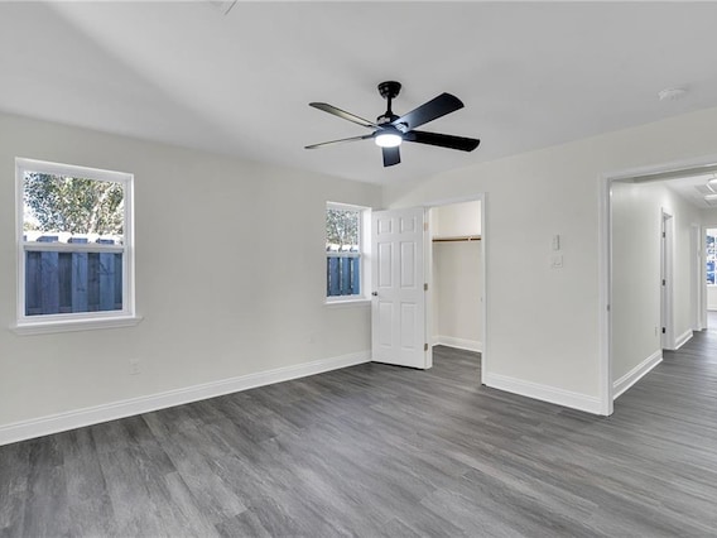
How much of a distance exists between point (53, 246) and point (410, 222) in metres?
3.71

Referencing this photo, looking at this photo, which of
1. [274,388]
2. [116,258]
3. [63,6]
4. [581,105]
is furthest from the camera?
[274,388]

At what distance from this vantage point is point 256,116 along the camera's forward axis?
9.62ft

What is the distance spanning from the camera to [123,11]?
5.66 feet

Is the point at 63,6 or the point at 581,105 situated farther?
the point at 581,105

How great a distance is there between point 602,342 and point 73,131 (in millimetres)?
4941

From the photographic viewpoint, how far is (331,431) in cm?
302

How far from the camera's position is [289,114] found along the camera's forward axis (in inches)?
113

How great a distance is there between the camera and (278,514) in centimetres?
201

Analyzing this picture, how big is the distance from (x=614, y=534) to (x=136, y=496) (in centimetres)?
258

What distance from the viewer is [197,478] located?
2359 mm

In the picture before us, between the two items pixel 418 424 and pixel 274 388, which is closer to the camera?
pixel 418 424

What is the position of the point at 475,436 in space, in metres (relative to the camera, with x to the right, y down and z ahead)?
(0.92, 1.32, 2.92)

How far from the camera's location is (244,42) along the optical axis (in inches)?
78.0

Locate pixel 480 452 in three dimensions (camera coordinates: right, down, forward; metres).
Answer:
(0.88, 1.32, 2.66)

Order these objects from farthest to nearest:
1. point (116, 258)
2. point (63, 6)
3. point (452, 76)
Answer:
point (116, 258) > point (452, 76) > point (63, 6)

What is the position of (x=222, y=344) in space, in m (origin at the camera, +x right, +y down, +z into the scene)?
(-1.44, 0.80, 3.94)

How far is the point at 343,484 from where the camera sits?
7.50ft

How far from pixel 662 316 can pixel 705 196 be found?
218 cm

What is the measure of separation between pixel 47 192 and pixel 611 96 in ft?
14.6

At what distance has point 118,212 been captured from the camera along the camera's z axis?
3.46 meters

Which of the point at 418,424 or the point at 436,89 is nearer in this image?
the point at 436,89

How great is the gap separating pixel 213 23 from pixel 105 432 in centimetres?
310
